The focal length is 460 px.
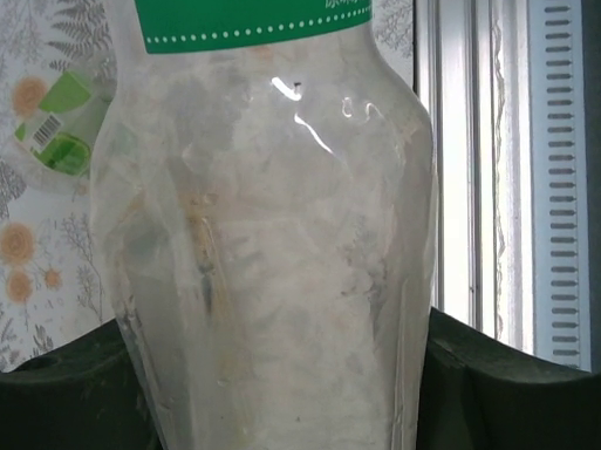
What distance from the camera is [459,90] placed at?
38.6 cm

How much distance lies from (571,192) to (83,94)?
405 millimetres

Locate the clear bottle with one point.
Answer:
[267,266]

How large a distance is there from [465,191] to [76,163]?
0.34 m

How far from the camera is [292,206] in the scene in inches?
2.48

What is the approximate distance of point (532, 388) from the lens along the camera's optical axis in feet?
0.15

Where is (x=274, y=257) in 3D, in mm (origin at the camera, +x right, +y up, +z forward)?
(-4, -4, 64)

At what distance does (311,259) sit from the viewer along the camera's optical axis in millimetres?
65

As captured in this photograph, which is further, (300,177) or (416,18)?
(416,18)

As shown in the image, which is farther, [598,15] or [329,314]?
[598,15]

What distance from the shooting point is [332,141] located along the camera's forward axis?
0.06 metres

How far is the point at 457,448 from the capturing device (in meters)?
0.07

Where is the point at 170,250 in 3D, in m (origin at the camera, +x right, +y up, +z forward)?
(-0.019, -0.004, 0.066)

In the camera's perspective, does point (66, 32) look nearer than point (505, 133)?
No

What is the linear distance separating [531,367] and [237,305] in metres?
0.05

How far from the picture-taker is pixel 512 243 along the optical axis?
37.4cm

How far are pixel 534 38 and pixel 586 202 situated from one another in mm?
140

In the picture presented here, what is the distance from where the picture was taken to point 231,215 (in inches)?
2.47
